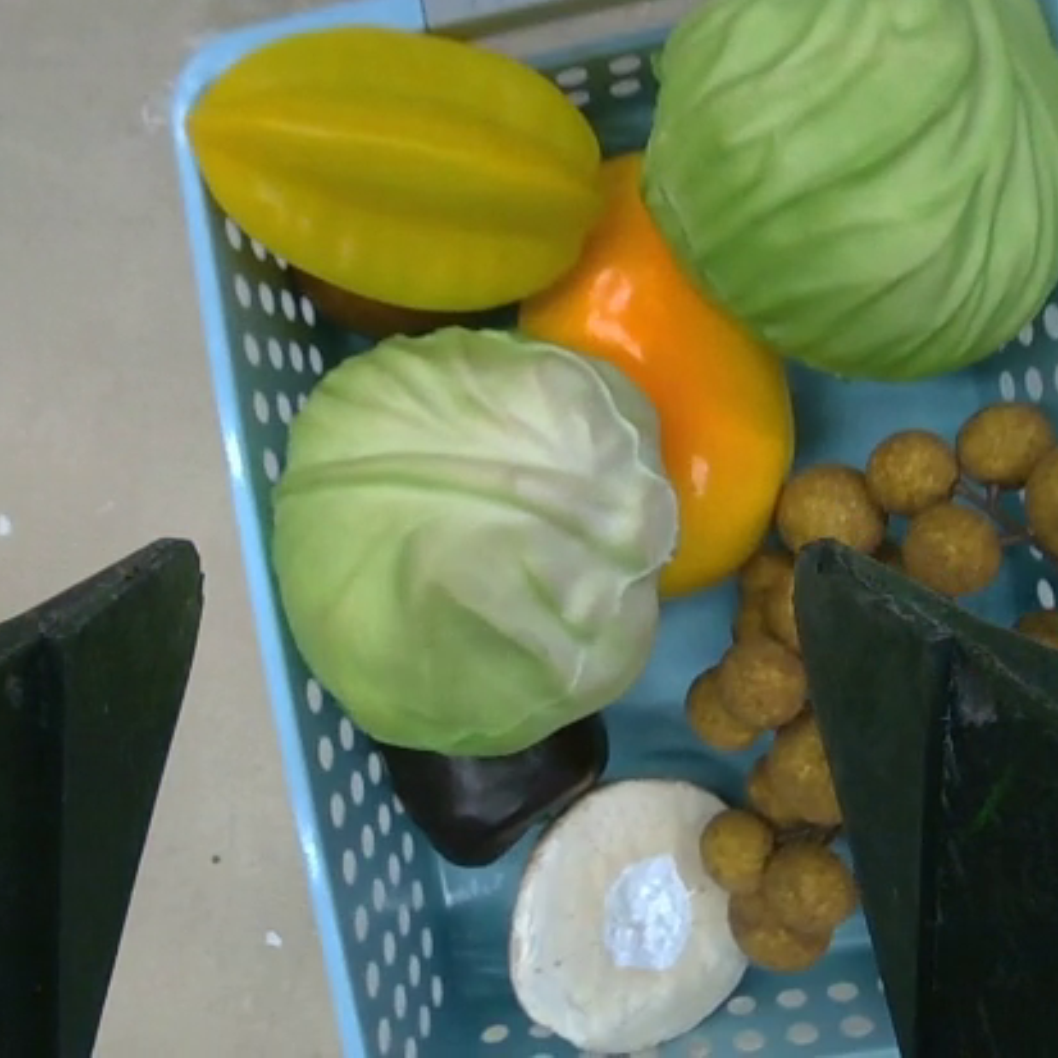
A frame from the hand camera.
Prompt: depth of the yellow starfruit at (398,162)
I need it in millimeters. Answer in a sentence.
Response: The distance between the lens and the yellow starfruit at (398,162) is 220 mm.

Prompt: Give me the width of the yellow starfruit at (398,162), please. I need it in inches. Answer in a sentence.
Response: The width across the yellow starfruit at (398,162) works out to 2.4 in.

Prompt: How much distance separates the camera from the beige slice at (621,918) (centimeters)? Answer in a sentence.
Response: The beige slice at (621,918) sits 27.1 cm from the camera.

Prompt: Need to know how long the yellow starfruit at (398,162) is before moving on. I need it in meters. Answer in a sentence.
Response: The physical length of the yellow starfruit at (398,162) comes to roughly 0.094 m.

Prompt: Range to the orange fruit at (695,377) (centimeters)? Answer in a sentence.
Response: Along the camera's viewing axis, the orange fruit at (695,377) is 25.2 cm out.

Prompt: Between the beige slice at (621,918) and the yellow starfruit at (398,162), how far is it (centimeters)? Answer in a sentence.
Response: The actual distance between the yellow starfruit at (398,162) and the beige slice at (621,918) is close to 20.4 cm.

